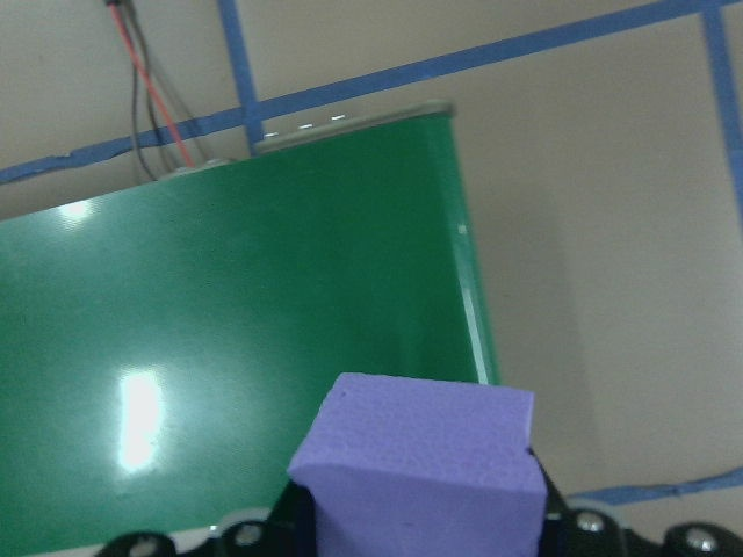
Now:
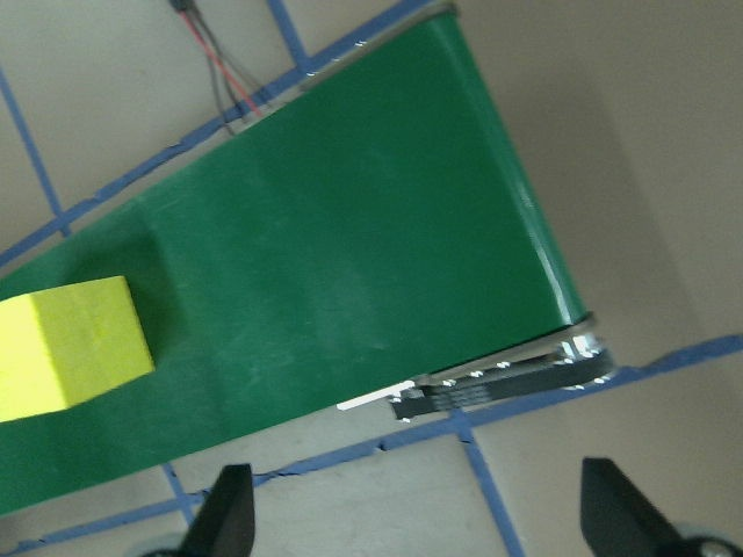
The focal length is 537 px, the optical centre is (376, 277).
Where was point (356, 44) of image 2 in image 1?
[318, 105]
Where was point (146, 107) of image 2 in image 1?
[37, 101]
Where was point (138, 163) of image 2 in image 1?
[9, 164]
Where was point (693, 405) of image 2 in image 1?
hidden
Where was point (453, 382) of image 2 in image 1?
hidden
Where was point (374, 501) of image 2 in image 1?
out of view
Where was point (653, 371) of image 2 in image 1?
hidden
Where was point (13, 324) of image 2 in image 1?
out of view
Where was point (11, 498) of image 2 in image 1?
out of view
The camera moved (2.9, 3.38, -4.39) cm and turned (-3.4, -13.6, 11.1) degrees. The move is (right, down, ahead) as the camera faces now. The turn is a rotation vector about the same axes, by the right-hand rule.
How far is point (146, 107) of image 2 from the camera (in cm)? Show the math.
In image 1: (37, 101)
Lens distortion: small
Corrected for the turn = (37, 101) rotated by (3.4, 13.6, -11.1) degrees = (164, 138)
Disparity in y = 138 - 107 = 31 px
Pixels from centre = 138 - 277 = -139 px
Depth = (focal length × move down - pixels from centre × move ahead) / disparity = (537 × 3.38 - (-139) × (-4.39)) / 31 = (1815.06 - 610.21) / 31 = 1204.85 / 31 = 38.9 cm
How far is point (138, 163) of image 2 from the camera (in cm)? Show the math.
In image 1: (9, 164)
Lens distortion: small
Corrected for the turn = (9, 164) rotated by (3.4, 13.6, -11.1) degrees = (154, 200)
Disparity in y = 200 - 163 = 37 px
Pixels from centre = 200 - 277 = -77 px
Depth = (focal length × move down - pixels from centre × move ahead) / disparity = (537 × 3.38 - (-77) × (-4.39)) / 37 = (1815.06 - 338.03) / 37 = 1477.03 / 37 = 39.9 cm
